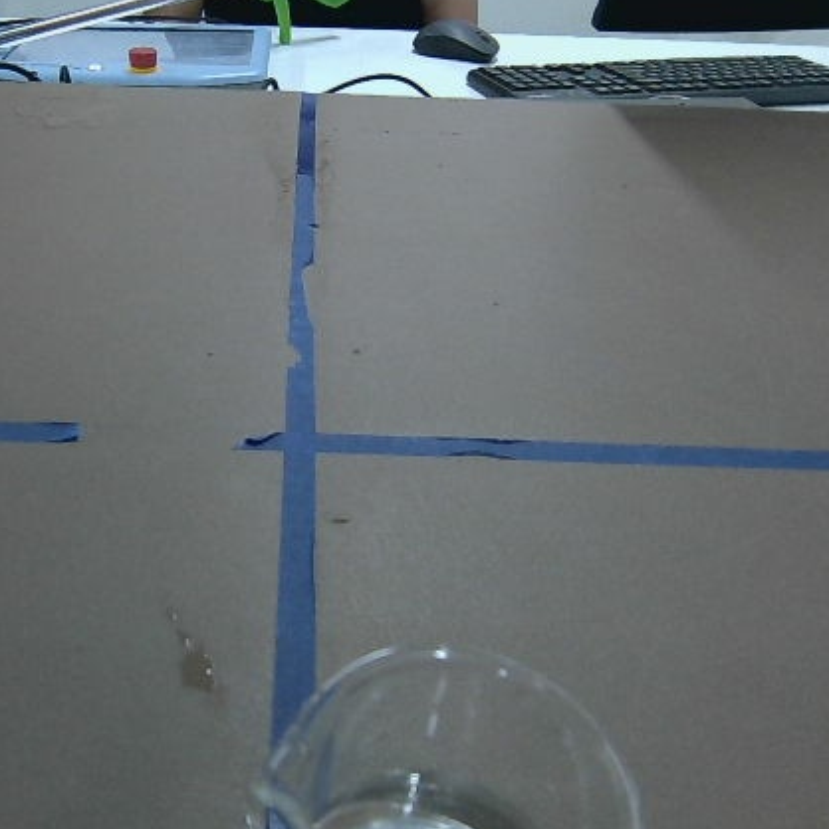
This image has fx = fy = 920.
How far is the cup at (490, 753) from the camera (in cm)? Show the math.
Physical size ≈ 7.6 cm
Edge pixels: (272, 753), (615, 753)
Apparent size = 615 − 272 = 343 px
Distance = focal length × physical size ÷ apparent size = 920 × 7.6 ÷ 343 = 20.4 cm
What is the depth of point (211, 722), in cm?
20.7
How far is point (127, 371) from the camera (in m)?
0.33
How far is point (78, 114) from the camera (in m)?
0.58
